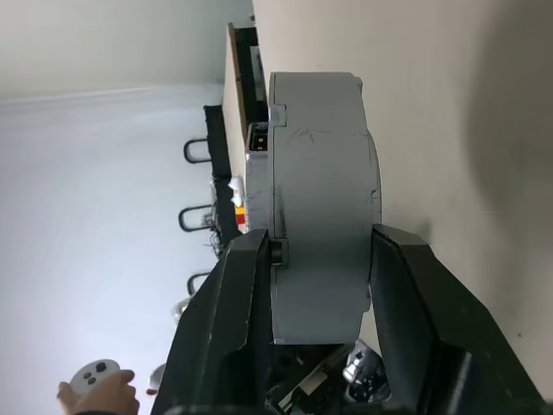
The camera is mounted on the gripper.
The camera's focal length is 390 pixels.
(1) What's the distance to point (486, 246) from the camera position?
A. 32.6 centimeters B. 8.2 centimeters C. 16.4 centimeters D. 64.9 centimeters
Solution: C.
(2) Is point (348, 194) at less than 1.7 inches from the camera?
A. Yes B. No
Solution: B.
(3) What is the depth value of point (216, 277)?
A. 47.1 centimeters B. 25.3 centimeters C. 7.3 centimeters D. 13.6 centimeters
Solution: C.
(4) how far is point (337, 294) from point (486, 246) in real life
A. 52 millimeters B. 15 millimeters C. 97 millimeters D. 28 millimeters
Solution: C.
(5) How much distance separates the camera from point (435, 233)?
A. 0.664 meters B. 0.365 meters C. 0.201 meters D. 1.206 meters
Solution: C.
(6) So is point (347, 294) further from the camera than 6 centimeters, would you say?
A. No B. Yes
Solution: B.
